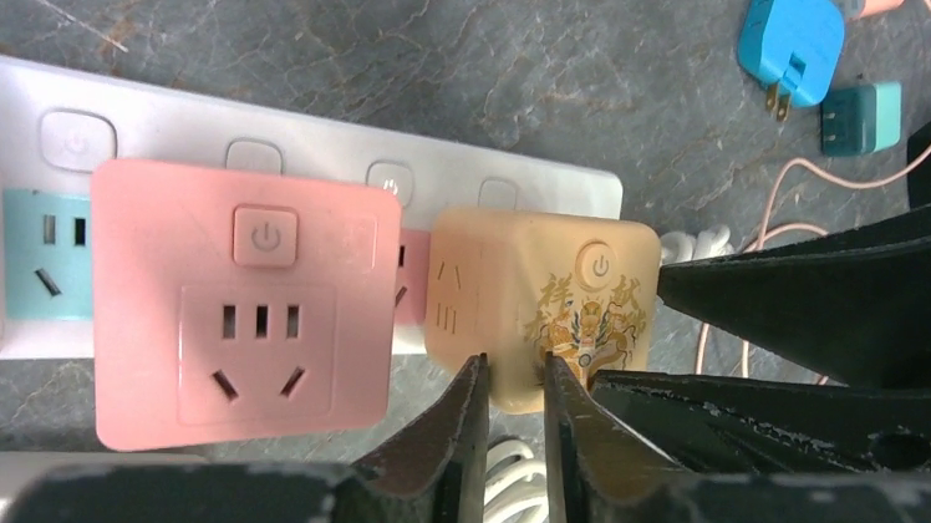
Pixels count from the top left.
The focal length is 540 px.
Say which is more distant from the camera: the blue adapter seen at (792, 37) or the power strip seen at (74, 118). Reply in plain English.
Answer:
The blue adapter is the farther one.
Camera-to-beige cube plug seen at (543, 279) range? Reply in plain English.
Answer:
146 mm.
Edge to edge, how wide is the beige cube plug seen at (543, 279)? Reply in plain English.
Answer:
73 mm wide.
